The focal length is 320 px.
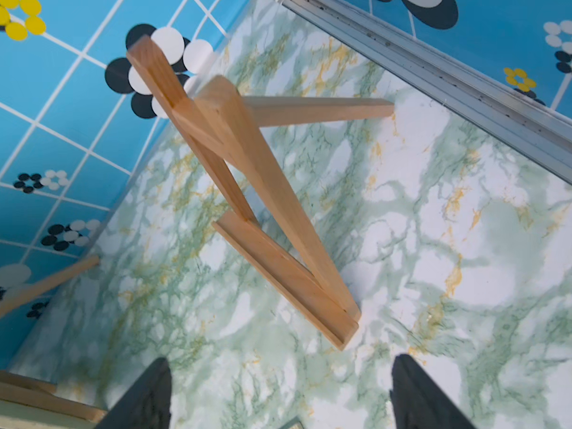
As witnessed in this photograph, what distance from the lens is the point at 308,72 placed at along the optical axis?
0.407 m

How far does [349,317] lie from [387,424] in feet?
0.329

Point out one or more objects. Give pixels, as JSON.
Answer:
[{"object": "easel", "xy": [244, 190]}]

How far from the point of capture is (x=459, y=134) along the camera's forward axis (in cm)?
31.5

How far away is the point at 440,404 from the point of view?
0.245 feet

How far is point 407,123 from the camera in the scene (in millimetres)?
338

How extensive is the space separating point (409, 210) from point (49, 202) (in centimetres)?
56.0

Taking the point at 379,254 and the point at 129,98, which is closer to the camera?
the point at 379,254

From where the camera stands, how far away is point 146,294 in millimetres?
471

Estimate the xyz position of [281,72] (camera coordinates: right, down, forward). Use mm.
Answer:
(-5, -184, 427)

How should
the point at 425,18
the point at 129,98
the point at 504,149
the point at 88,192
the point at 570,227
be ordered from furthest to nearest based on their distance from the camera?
the point at 88,192 > the point at 129,98 > the point at 425,18 > the point at 504,149 > the point at 570,227

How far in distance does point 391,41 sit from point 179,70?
338 millimetres

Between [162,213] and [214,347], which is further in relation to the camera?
[162,213]

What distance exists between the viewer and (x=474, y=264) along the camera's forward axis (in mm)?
294

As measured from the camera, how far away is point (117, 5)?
1.351ft

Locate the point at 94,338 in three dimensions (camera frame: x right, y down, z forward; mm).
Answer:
(-307, 184, 508)

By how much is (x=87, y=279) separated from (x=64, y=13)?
1.262 feet

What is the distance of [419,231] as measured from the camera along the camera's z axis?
317 mm
